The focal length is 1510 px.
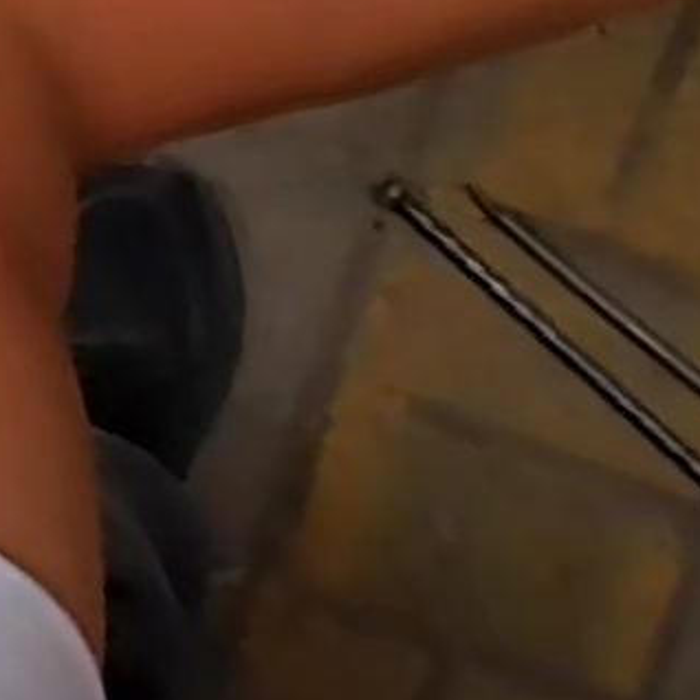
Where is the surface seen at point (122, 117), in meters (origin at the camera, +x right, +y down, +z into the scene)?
(-0.039, -0.040, 0.260)

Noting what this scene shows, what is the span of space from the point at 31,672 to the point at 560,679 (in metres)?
0.56

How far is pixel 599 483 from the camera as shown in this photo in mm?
686

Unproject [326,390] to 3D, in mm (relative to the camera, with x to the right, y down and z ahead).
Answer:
(-10, 18, 700)

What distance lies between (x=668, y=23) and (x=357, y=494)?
0.26 m

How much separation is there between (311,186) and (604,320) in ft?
0.48

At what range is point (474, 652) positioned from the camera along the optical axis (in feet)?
2.34

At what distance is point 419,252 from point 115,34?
0.45 m

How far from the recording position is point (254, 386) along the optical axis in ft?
2.30

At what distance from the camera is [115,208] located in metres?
0.64

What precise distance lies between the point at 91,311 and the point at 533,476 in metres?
0.21

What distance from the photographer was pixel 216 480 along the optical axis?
0.70m

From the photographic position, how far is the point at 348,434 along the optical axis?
702 millimetres

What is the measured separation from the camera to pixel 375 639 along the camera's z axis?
2.345 feet

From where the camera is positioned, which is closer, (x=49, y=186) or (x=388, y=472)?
(x=49, y=186)

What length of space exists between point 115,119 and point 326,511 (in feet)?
1.51

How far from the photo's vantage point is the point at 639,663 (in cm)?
70.6

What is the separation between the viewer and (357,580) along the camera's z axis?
2.329 ft

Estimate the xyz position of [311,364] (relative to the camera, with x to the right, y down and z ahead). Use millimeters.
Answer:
(-17, 6, 699)

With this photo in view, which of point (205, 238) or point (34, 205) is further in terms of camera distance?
point (205, 238)

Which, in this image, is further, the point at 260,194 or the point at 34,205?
the point at 260,194
